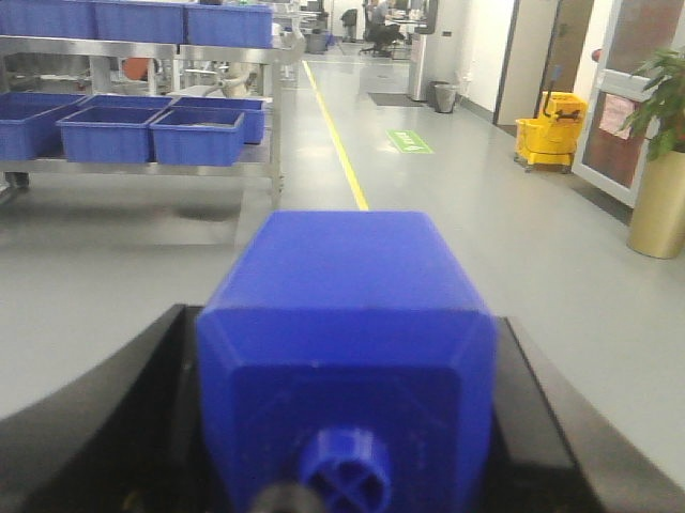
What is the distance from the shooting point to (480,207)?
297.4 cm

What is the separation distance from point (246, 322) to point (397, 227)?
0.046m

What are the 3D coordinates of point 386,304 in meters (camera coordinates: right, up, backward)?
(0.008, -0.011, -0.079)

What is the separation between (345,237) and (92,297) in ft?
6.747

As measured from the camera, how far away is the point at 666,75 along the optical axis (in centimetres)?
228.7

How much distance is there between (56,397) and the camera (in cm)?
7.7

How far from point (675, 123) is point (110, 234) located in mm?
2523

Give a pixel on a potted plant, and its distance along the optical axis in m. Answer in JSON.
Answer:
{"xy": [661, 171], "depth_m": 2.369}

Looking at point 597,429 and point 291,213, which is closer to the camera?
point 597,429

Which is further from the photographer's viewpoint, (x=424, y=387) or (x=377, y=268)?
(x=377, y=268)

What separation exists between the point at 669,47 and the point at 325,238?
123.45 inches

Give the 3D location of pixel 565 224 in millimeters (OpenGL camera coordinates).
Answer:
(1236, 38, -2793)

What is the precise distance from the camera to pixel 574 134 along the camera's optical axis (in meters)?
3.502

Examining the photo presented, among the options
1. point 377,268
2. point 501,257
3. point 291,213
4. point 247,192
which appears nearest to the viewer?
point 377,268

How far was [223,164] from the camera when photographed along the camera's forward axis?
7.281 feet

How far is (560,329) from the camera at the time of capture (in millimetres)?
1899

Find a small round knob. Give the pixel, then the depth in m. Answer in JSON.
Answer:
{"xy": [345, 486], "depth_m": 0.070}

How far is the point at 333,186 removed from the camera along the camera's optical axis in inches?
126.11

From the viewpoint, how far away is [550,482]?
0.068 metres
